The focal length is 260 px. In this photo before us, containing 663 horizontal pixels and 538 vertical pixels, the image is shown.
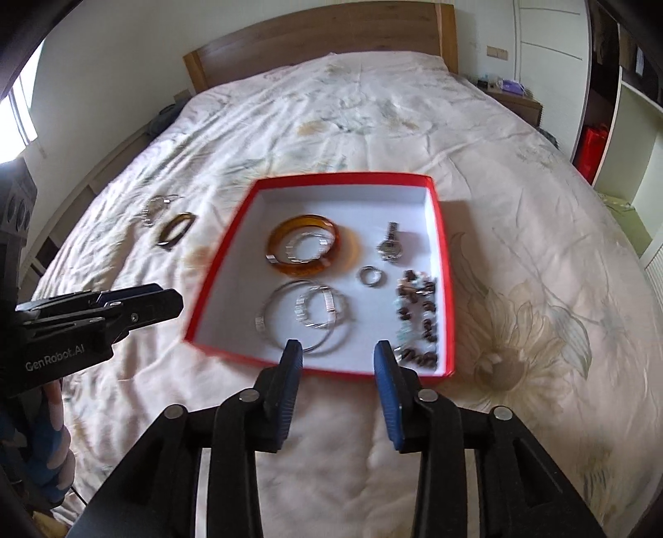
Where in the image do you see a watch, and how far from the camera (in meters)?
(389,244), 0.241 meters

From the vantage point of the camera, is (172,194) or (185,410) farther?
(172,194)

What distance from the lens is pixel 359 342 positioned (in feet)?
0.649

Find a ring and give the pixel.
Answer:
(370, 276)

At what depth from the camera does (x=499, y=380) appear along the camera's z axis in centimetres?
15.4

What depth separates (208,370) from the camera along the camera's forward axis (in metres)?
0.202

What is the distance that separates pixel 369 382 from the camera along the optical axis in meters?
0.177

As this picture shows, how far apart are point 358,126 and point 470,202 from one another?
30.5 cm

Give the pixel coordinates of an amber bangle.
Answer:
[304, 250]

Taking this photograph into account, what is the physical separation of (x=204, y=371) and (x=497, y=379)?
0.246m

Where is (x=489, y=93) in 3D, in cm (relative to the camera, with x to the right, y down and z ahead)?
(86.9, -108.5, 97.3)

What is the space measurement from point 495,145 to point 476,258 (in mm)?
269

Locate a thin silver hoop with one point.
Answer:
(308,316)

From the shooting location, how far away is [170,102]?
54.27 inches

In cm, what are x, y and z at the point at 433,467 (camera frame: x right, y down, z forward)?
(2.3, 4.5, 4.7)

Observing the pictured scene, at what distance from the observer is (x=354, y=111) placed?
501 mm

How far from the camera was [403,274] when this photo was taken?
22.6 centimetres

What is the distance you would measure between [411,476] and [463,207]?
25.8 cm

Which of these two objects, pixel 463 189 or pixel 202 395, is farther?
pixel 463 189

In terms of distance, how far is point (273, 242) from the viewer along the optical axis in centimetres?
25.7

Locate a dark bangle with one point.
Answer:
[174, 230]

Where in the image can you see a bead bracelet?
(419, 318)

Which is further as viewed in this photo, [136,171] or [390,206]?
[136,171]
